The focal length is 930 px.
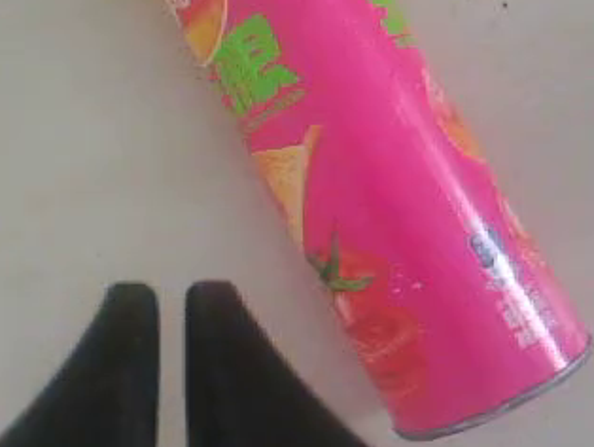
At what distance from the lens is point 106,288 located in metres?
0.347

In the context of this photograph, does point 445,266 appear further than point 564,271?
No

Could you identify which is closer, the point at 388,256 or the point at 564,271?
the point at 388,256

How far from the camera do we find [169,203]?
13.96 inches

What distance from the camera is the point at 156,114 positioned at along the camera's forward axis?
360mm

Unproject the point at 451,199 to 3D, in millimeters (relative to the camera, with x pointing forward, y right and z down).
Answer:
(301, 48, -8)

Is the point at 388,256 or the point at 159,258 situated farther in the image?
the point at 159,258

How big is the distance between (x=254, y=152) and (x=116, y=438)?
0.759ft

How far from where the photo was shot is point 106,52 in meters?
0.362

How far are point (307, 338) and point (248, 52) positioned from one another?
112 mm

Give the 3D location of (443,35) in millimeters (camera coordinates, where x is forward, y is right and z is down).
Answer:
(374, 57, -74)

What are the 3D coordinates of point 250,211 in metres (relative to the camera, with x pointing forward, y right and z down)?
(0.358, -0.018, -0.005)

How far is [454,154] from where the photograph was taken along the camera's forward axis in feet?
1.008

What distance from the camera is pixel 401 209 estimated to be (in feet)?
0.970

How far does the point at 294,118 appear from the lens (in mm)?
299

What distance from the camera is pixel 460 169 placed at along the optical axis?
0.306 m

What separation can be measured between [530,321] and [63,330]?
6.42 inches

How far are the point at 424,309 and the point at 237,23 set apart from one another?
108 millimetres

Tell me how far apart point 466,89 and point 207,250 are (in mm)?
118

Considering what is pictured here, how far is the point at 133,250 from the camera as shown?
35.0 cm

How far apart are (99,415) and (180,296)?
10.30 inches
